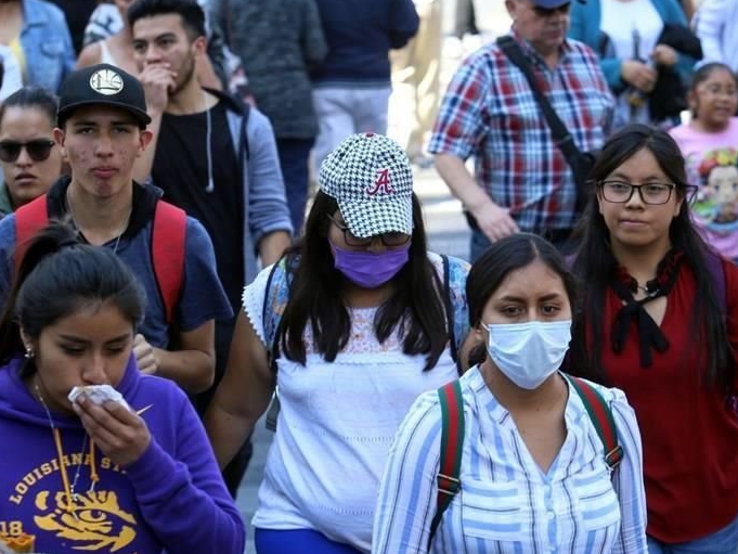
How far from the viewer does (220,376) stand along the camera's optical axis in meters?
14.0

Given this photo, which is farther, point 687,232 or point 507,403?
point 687,232

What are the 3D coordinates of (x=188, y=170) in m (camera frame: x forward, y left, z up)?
(13.53, 0.63, 0.37)

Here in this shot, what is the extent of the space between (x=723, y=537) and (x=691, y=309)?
689mm

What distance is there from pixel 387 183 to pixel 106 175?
1089mm

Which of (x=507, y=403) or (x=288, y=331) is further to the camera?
(x=288, y=331)

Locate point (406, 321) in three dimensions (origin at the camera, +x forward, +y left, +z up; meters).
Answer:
(9.92, -0.10, -0.11)

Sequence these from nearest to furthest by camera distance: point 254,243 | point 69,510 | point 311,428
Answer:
point 69,510 → point 311,428 → point 254,243

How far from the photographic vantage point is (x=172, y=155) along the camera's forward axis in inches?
532

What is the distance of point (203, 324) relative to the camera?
432 inches

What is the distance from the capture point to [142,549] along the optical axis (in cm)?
787

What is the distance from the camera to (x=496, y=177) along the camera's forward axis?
15507mm

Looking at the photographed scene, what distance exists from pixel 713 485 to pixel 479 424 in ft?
8.50

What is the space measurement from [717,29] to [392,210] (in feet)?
40.4

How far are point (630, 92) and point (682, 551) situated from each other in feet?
25.3

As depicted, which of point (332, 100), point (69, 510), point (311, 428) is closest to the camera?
point (69, 510)

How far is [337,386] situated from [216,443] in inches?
36.8

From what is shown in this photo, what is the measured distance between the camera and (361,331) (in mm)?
9938

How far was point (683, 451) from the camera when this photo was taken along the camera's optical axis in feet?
34.8

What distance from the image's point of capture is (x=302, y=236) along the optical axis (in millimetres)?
10164

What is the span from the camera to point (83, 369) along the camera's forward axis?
767cm

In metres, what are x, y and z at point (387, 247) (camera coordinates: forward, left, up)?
(9.86, -0.05, 0.07)

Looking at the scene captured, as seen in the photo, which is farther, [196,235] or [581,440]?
[196,235]
